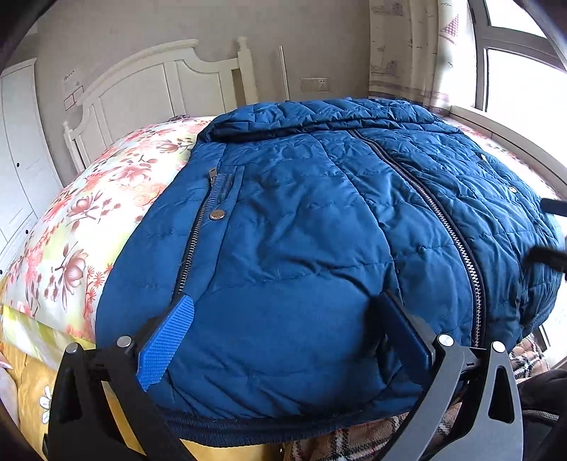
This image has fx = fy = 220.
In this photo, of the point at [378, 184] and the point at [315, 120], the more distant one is the point at [315, 120].
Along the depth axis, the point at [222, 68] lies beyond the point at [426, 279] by 32.8 inches.
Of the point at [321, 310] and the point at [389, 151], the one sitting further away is the point at [389, 151].
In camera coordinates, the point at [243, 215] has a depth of 6.8 inches.
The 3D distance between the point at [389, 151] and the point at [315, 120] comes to 5.9 inches.
